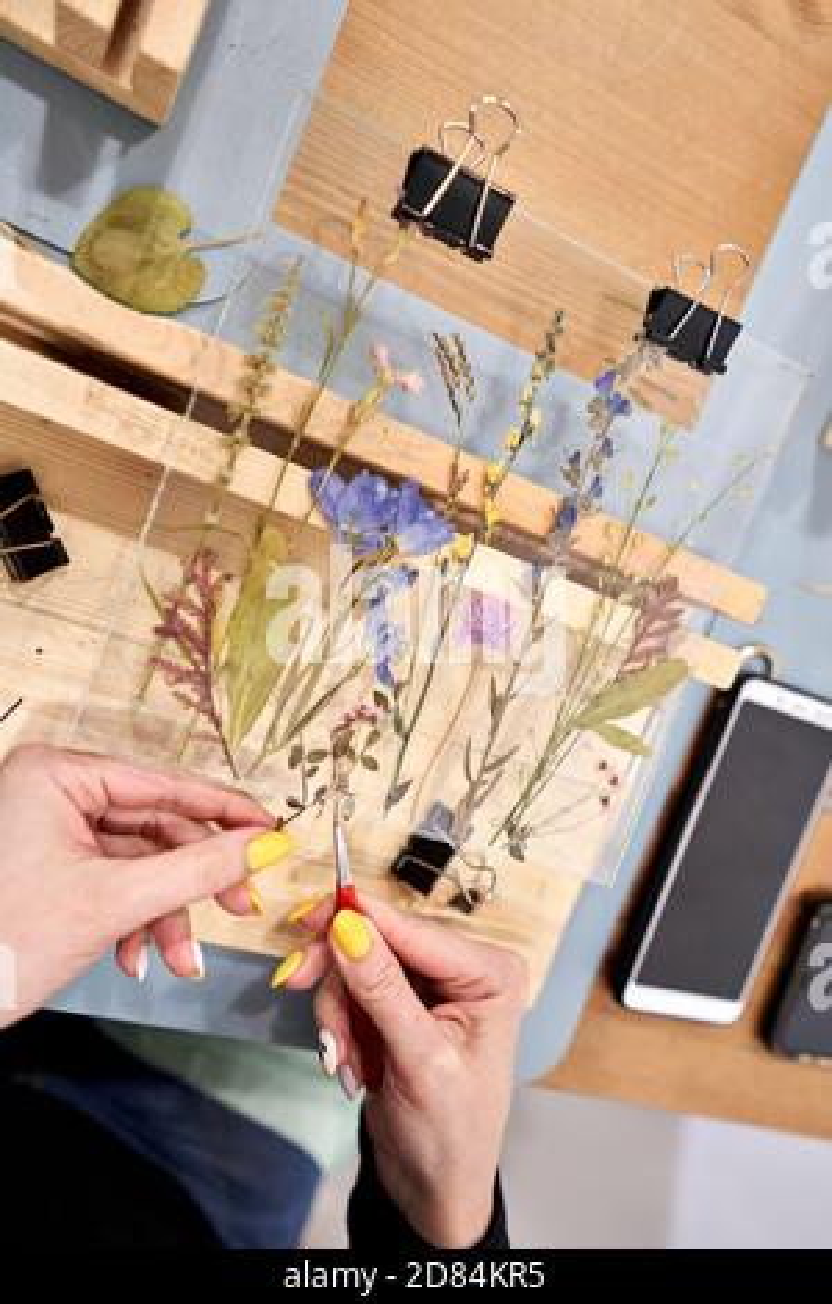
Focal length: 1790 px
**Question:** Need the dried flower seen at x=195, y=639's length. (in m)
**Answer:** It measures roughly 0.090 metres.

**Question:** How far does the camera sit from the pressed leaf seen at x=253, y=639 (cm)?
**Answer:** It's roughly 72.4 centimetres from the lens.

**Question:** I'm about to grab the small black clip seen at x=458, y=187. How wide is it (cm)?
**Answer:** The small black clip seen at x=458, y=187: about 4.2 centimetres.

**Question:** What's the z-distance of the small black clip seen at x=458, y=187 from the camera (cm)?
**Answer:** About 68.9 centimetres from the camera.

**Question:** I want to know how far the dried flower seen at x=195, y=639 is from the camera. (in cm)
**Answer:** It's about 72.3 centimetres away.

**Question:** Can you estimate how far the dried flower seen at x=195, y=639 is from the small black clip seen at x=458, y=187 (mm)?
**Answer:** About 206 millimetres.

